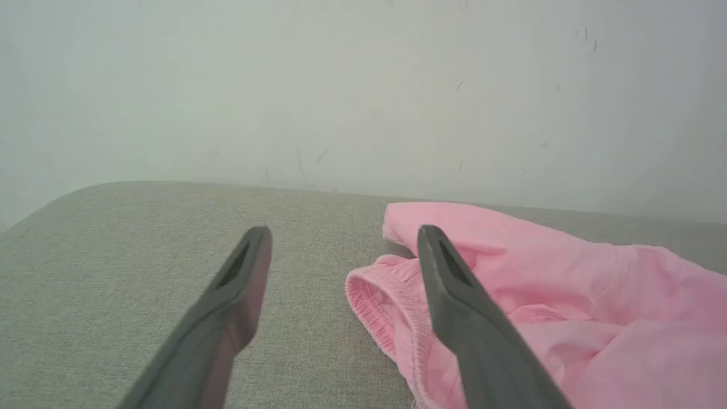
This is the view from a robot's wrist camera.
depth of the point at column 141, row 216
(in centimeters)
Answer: It's roughly 39.4 centimeters from the lens.
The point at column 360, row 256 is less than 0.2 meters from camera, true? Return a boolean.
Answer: false
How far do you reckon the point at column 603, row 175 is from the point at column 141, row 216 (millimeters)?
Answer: Straight line: 687 millimeters.
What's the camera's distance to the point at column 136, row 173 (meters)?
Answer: Somewhere near 0.643 meters.
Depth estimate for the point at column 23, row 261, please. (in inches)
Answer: Around 12.8 inches.
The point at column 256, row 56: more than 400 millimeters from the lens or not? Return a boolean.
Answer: true
